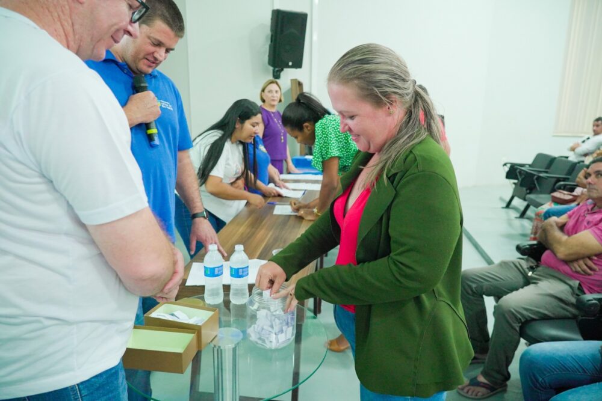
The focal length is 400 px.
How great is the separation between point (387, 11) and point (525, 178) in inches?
127

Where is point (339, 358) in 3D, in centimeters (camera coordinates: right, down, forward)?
(22, 90, 226)

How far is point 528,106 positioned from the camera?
683 cm

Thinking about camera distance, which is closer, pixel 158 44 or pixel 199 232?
pixel 158 44

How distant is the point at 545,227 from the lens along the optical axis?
7.16 feet

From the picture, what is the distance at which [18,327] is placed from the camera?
2.04ft

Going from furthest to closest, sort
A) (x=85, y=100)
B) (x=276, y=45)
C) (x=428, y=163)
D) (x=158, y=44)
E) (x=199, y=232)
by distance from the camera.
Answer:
(x=276, y=45) → (x=199, y=232) → (x=158, y=44) → (x=428, y=163) → (x=85, y=100)

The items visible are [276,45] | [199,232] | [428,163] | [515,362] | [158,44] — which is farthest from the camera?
[276,45]

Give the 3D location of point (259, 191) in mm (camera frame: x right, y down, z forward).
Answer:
(-308, -67, 2986)

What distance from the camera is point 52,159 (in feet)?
1.82

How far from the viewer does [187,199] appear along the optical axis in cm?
184

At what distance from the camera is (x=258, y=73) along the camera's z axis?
19.3 ft

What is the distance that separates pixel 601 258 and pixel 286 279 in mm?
1582

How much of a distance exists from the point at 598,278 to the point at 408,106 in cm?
154

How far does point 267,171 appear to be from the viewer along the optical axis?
3.09 metres

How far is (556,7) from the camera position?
6410mm

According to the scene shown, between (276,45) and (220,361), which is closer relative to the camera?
(220,361)

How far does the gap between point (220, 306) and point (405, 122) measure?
3.02 feet

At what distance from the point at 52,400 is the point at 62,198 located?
1.11 feet

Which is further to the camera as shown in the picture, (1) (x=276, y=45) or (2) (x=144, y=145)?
(1) (x=276, y=45)

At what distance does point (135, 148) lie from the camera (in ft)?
4.76

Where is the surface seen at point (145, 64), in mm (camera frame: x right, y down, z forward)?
(-571, -501, 1471)

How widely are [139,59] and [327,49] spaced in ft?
16.7
